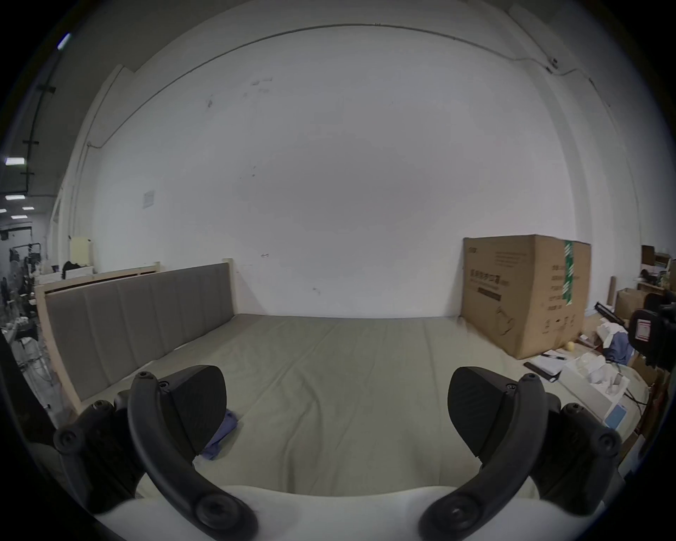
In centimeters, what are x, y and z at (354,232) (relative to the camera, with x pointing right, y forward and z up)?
(9.6, 115.1, 22.5)

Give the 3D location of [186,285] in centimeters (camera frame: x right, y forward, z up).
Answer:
(-75.1, 80.1, -6.9)

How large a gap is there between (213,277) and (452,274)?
1442mm

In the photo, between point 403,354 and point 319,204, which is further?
point 319,204

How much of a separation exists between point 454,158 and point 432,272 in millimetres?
764

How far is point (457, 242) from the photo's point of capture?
108.7cm

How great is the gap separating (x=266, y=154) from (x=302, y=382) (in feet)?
4.360

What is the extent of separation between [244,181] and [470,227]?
4.954 ft

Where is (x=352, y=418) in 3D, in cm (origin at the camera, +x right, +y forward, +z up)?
(3.5, 41.3, -36.9)

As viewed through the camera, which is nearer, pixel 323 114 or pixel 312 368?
pixel 312 368

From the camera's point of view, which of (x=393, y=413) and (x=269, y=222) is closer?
(x=393, y=413)

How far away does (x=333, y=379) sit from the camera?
58.8 cm

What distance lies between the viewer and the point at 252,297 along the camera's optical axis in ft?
4.137

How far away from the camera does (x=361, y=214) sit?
3.722 ft

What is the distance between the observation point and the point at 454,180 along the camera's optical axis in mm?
1038

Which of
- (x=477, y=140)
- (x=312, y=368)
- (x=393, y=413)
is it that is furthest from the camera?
(x=477, y=140)

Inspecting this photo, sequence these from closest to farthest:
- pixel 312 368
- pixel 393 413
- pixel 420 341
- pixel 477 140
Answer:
pixel 393 413 → pixel 312 368 → pixel 420 341 → pixel 477 140

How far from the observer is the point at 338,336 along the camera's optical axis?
92.3 cm

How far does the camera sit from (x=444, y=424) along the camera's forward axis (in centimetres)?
34.8

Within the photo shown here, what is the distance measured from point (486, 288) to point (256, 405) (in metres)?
1.097

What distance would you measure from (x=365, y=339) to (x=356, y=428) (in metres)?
0.525

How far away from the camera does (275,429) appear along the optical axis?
36.6cm

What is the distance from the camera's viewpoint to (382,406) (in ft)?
1.478
